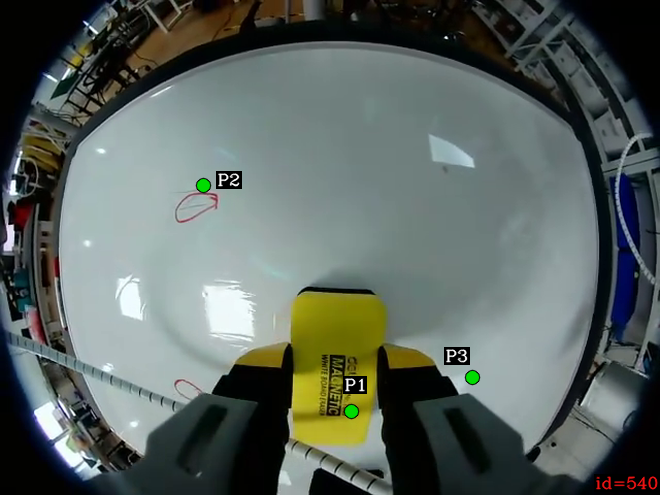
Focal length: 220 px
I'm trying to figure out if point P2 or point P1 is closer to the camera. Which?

Point P1

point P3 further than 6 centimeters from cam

Yes

